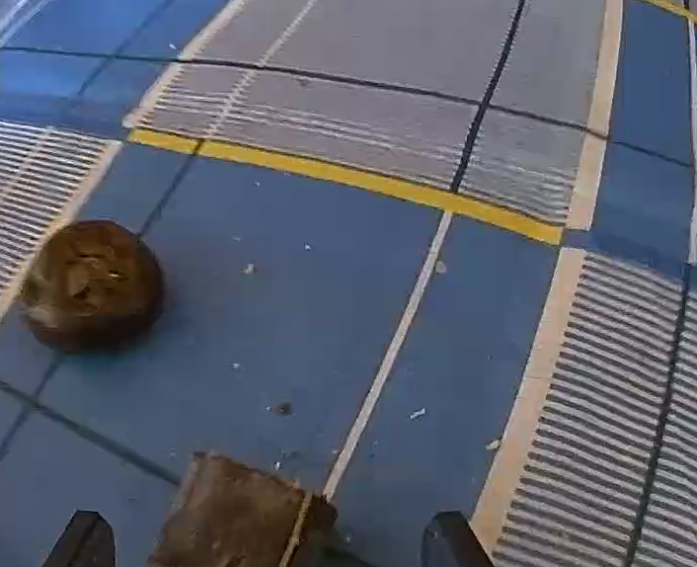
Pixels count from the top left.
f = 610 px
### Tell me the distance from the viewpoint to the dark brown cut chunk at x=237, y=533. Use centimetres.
10.8 cm

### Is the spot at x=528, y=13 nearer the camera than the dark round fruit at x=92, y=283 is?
No

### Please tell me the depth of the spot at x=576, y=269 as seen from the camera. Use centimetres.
16.9 cm

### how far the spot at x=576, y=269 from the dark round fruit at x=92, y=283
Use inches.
5.5 in

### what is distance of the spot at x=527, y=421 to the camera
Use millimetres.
147 mm

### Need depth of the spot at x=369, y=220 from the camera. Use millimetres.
187 mm

